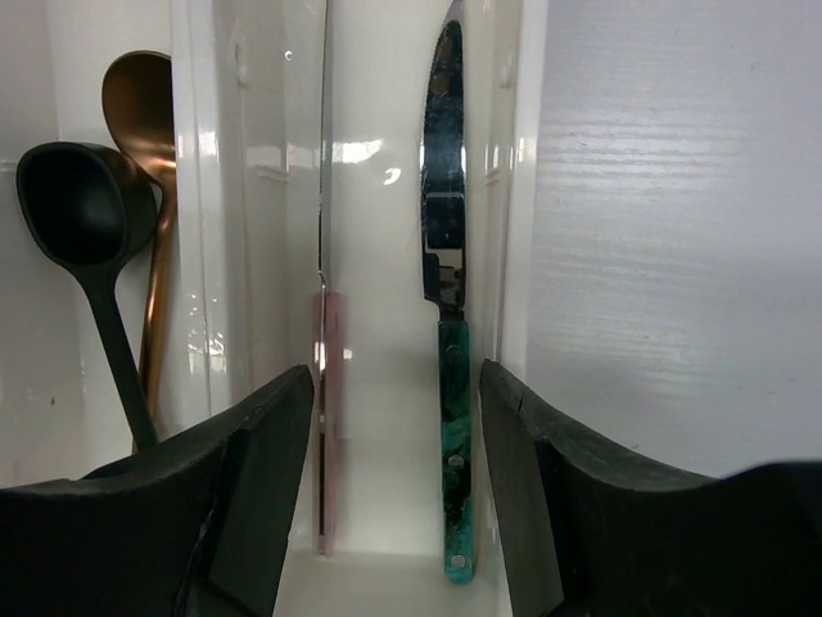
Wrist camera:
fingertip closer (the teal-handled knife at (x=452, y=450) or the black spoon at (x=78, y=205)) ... The teal-handled knife.
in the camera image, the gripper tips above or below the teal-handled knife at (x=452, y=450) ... Above.
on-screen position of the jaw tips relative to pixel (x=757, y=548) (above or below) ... Above.
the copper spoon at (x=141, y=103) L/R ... Left.
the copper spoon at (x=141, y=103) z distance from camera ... 183 millimeters.
